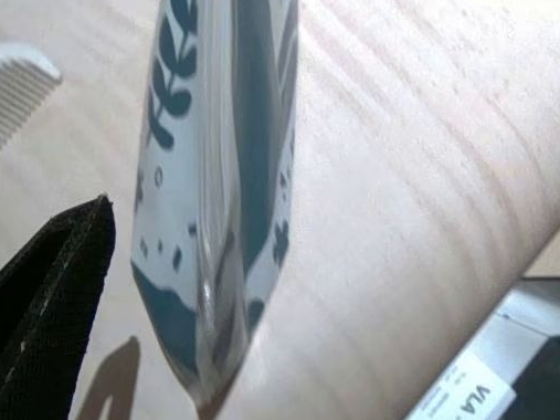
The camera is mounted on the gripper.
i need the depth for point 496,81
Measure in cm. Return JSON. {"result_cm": 22.4}
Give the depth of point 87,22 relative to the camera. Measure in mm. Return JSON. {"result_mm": 223}
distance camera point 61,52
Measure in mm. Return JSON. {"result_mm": 218}
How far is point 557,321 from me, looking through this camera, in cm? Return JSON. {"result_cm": 72.2}
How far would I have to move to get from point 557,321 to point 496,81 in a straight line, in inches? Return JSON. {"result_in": 22.2}
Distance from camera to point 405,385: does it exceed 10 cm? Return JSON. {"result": true}
